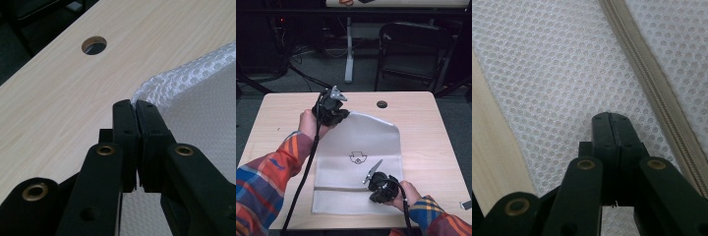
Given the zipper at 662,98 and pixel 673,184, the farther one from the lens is the zipper at 662,98.
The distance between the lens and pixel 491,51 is 4.8 in.
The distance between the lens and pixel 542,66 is 4.5 in.
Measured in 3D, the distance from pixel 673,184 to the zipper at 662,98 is 2.3 in.
